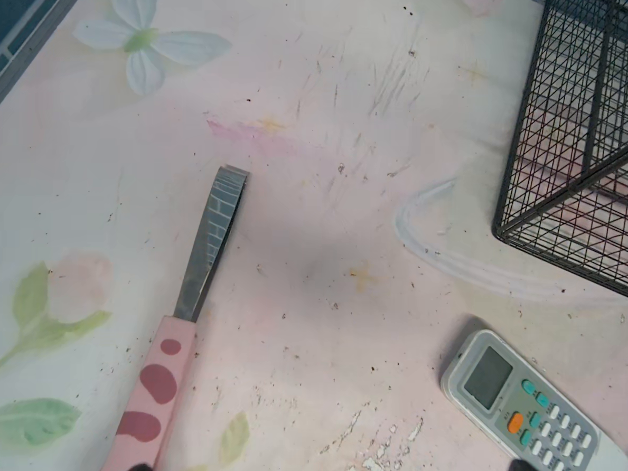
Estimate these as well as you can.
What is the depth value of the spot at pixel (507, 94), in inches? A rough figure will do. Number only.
13
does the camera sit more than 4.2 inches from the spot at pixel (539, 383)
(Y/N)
Y
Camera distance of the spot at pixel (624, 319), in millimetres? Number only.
278
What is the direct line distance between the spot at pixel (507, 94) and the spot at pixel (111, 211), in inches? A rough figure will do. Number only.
14
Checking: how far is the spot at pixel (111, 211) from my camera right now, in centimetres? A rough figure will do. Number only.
26
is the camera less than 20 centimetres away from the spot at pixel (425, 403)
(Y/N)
N
